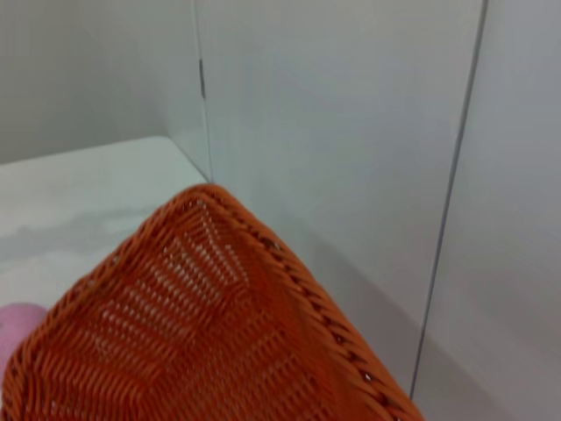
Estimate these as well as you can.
> At which pixel can you see the white table, and how far away, in metres?
column 79, row 202, 0.652 m
> How far into the scene is point column 485, row 160, counting from the camera? (in metres)
0.252 m.
> How far back from the lens is point column 495, row 151? (in metres)
0.245 m.
> Guess how far the wall panels at column 333, row 149 is from the lens. (in metres)
0.375 m.
